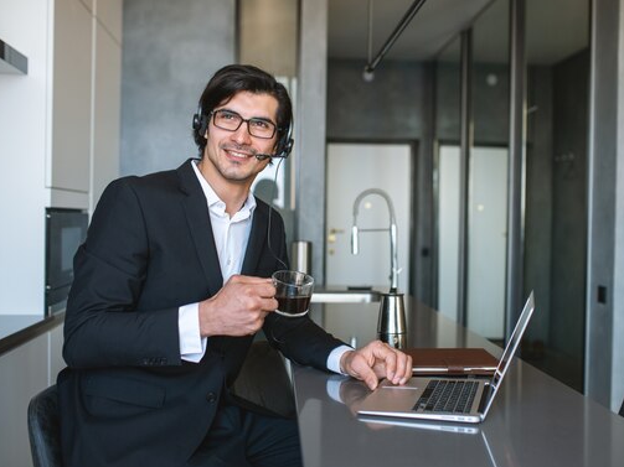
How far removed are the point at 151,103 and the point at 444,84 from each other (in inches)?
142

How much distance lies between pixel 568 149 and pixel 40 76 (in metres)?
2.94

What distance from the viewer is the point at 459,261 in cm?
639

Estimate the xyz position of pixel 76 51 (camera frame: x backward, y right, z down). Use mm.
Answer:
(-3110, -1073, -832)

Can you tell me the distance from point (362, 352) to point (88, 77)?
7.91 ft

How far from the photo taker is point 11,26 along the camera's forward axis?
2.74 metres

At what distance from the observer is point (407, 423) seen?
1210 mm

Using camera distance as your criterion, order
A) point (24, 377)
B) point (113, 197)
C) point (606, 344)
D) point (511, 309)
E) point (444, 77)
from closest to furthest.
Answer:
point (113, 197), point (24, 377), point (606, 344), point (511, 309), point (444, 77)

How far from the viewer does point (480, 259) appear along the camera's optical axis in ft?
18.8

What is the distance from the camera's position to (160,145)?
401 cm

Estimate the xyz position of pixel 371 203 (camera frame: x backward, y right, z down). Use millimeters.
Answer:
(-7280, 646, -323)

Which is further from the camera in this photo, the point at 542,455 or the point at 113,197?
the point at 113,197

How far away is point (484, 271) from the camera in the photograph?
5.64 metres

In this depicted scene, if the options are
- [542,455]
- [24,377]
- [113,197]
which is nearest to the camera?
[542,455]

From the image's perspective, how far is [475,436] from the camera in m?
1.14

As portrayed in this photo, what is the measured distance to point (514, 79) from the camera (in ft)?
16.0

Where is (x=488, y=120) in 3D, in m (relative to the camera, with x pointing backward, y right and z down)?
(-5.50, 1.45, -0.93)

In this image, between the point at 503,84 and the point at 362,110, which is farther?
the point at 362,110

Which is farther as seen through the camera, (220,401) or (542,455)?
(220,401)

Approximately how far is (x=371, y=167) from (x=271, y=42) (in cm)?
332

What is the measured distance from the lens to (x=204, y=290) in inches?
60.4

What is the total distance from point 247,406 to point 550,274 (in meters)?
3.11

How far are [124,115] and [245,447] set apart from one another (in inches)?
111
